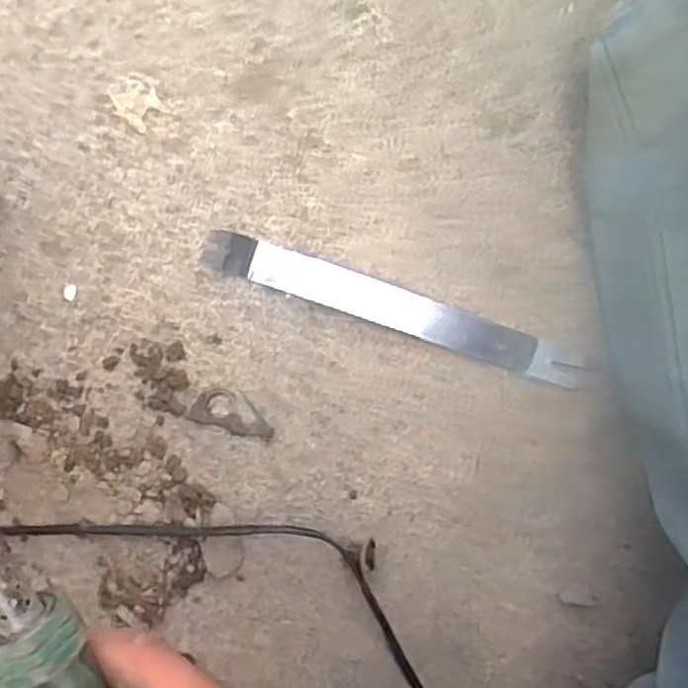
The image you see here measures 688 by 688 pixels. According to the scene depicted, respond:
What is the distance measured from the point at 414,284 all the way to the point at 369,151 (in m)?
0.082

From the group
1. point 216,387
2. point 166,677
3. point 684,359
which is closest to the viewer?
point 166,677

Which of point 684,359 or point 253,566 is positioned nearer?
point 684,359

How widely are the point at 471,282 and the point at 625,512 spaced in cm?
18.2

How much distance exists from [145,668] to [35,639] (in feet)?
0.127

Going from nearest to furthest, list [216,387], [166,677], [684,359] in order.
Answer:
[166,677] < [684,359] < [216,387]

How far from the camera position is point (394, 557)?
15.88 inches

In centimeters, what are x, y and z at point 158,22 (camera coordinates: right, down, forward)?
(-10.5, -18.2, 37.6)

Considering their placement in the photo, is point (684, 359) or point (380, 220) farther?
point (380, 220)

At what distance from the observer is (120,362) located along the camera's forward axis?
1.249 ft

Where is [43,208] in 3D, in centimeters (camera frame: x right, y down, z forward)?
(-16.8, -7.6, 37.4)

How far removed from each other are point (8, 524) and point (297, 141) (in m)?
0.272

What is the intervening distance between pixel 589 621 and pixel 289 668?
0.195 m

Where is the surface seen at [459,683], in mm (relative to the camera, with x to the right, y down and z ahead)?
(71, 210, 412)

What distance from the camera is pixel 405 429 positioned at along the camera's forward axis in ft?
1.321

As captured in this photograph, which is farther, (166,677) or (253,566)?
(253,566)

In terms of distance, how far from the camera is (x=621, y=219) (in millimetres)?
385

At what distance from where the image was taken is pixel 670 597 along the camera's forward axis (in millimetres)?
422

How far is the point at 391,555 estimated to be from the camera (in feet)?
1.323

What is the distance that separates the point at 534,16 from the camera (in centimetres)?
39.7

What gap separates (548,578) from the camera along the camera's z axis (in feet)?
1.375

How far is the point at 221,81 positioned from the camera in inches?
15.03
